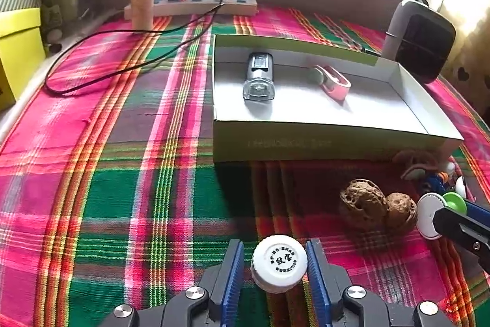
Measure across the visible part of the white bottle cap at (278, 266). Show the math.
Physical span ≈ 2.9 cm
Endpoints: (272, 293), (286, 235)
Span in pixels = √((286 − 272)² + (293 − 235)²) = 60 px
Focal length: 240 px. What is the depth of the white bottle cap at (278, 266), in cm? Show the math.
Distance = focal length × physical span ÷ span in pixels = 240 × 2.9 ÷ 60 = 11.6 cm
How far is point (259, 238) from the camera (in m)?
0.134
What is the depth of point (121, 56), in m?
0.222
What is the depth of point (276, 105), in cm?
20.5
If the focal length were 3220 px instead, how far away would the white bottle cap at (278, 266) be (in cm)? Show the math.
Distance = focal length × physical span ÷ span in pixels = 3220 × 2.9 ÷ 60 = 155.6 cm
